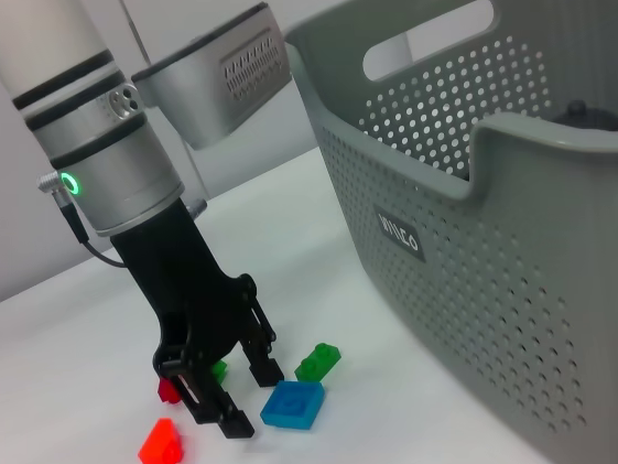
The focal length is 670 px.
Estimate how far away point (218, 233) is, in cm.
70.7
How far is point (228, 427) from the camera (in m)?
0.402
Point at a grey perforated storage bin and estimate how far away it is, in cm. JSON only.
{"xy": [491, 254], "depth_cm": 27.5}
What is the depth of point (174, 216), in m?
0.360
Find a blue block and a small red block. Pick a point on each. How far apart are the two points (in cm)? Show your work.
Blue block: at (293, 405), depth ≈ 41.9 cm
Small red block: at (161, 452), depth ≈ 42.4 cm
Gap across the image ≈ 8.9 cm
Depth gap = 42.4 - 41.9 = 0.5 cm
Distance = sqrt(gap across the image^2 + depth gap^2) = sqrt(8.9^2 + 0.5^2) = 8.9 cm
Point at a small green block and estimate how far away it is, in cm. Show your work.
Location: (315, 366)
Opposite edges: (300, 381), (334, 347)
Size in the image = sqrt((334 - 300)^2 + (381 - 347)^2) = 48 px
Actual size ≈ 3.3 cm
Depth = focal length * actual size / size in the image = 670 * 3.3 / 48 = 46.1 cm
